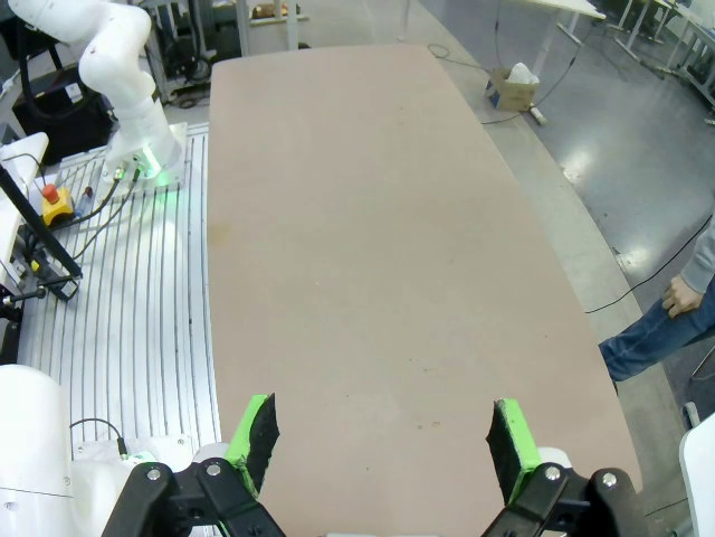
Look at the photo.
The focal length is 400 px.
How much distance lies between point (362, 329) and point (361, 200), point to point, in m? 0.246 m
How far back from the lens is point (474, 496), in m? 0.471 m
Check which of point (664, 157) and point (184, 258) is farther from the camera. Point (664, 157)
